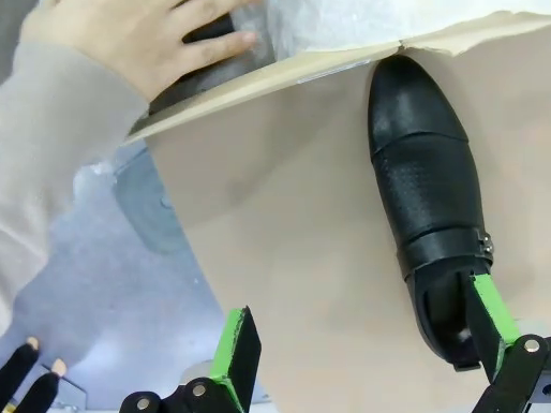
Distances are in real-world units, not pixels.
The segment joining the spot at (121, 248) and the spot at (181, 275) has a length of 0.3m.
The spot at (121, 248) has a depth from the camera of 1.5m.
The nearer to the camera, of the spot at (42, 310) and the spot at (464, 393), is the spot at (464, 393).
Depth-wise, of the spot at (520, 14) and the spot at (53, 369), the nearer is the spot at (520, 14).
The distance between the lens and the spot at (181, 275) is 1.5m.
Going straight from the spot at (464, 393) to the spot at (53, 369) covers 2.3m.
The segment joining the spot at (42, 310) and the spot at (520, 14) has a length of 2.2m.
